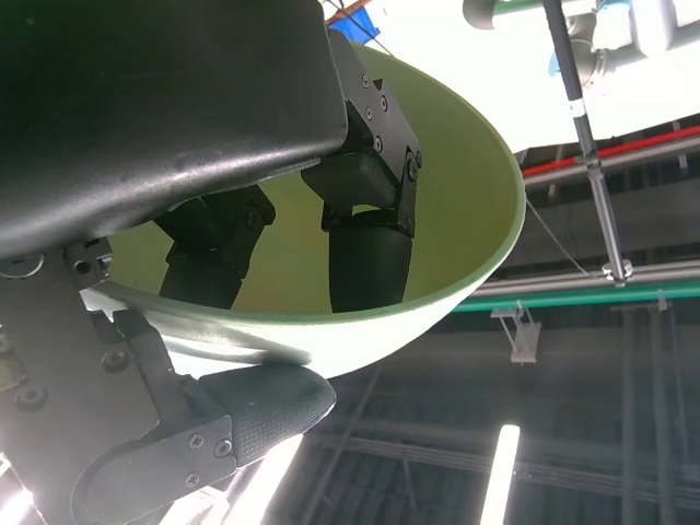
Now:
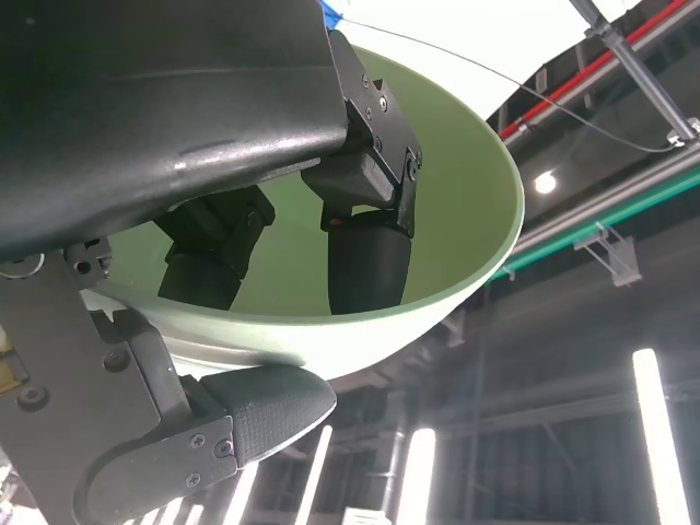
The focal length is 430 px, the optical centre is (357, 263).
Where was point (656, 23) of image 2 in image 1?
[629, 151]
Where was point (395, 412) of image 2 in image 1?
hidden
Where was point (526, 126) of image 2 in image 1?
hidden
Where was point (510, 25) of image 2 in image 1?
[516, 103]
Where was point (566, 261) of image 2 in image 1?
[478, 323]
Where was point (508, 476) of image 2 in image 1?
[354, 496]
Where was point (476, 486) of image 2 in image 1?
[322, 496]
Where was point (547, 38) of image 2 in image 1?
[542, 129]
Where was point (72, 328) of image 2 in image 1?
on the gripper
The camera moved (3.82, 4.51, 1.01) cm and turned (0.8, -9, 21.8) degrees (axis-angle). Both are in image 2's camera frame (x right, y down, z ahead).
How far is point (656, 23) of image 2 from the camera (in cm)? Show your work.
Same point in image 1: (629, 151)
Lens distortion: small
Corrected for the turn = (629, 151) rotated by (-0.8, 9, -21.8) degrees = (661, 29)
Shift in y = 29 - 23 = 6 px, too small to triangulate
Estimated depth ≈ 372.0 cm
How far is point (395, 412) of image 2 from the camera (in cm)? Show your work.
Same point in image 1: hidden, so can't triangulate
Estimated depth ≈ 436.3 cm
